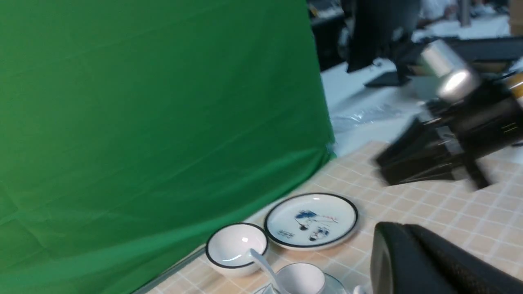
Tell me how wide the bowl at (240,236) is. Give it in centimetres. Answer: 10.8cm
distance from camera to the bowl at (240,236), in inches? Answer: 26.9in
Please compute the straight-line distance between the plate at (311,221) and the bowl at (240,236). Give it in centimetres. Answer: 15.8cm
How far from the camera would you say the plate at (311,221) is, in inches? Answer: 29.6in
